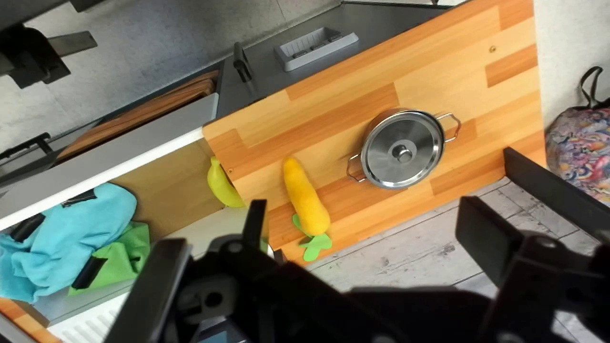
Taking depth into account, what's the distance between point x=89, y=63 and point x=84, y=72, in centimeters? 2.8 cm.
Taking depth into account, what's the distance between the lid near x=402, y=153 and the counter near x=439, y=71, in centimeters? 10.4 cm.
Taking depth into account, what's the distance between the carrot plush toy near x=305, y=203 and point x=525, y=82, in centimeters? 30.3 cm.
